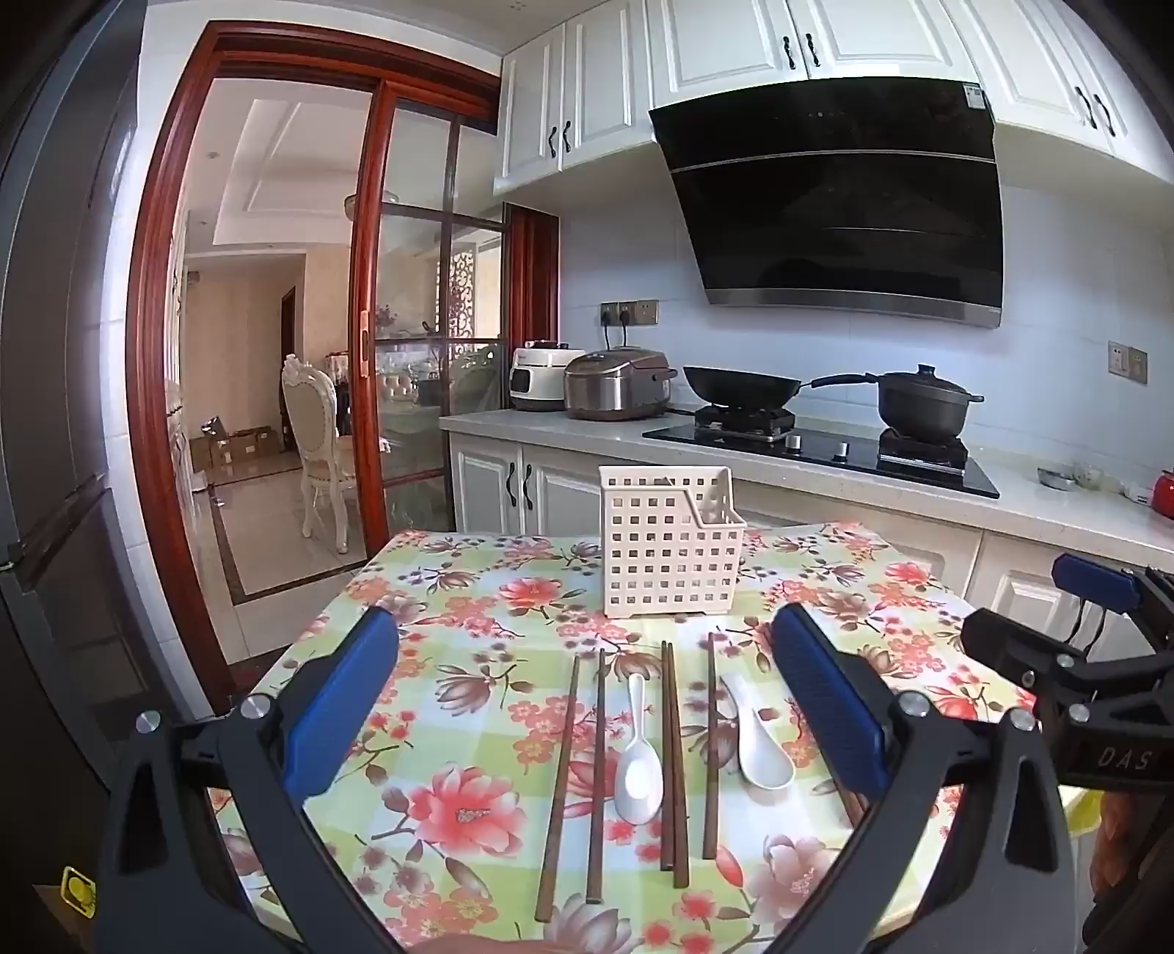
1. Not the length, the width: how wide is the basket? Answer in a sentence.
The span of the basket from edge to edge is 14.4 cm.
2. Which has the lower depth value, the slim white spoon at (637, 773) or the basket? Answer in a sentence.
Of the two, the slim white spoon at (637, 773) and the basket, the one nearest the camera is the slim white spoon.
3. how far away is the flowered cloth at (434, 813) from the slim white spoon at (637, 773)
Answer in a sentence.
The straight-line distance between the slim white spoon at (637, 773) and the flowered cloth at (434, 813) is 13.7 cm.
